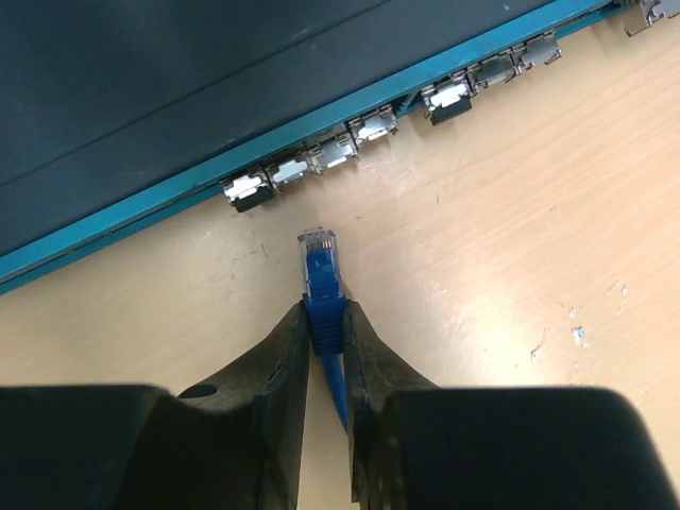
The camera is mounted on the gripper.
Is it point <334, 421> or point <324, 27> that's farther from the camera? Probably point <334, 421>.
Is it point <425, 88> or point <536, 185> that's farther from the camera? Probably point <536, 185>.
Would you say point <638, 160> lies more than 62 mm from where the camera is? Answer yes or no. yes
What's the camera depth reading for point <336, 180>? 144 mm or so.
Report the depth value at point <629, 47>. Its depth is about 137 mm.
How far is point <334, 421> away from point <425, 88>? Around 116 mm, point to point.
